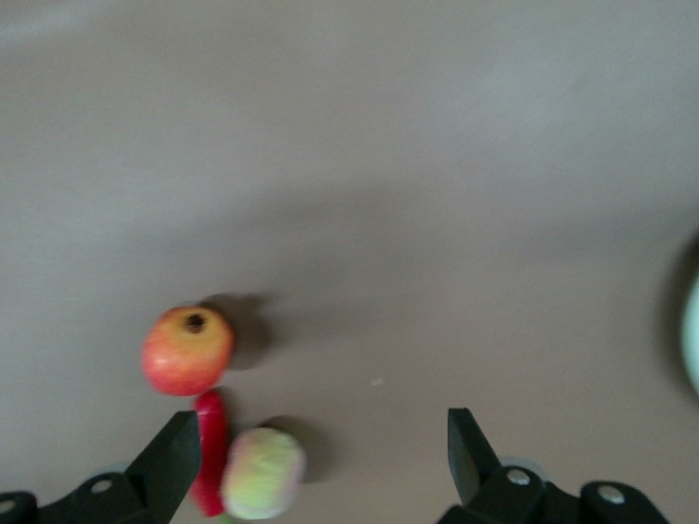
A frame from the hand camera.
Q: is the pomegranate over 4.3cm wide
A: Yes
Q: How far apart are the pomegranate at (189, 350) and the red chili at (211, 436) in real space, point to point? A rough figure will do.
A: Approximately 11cm
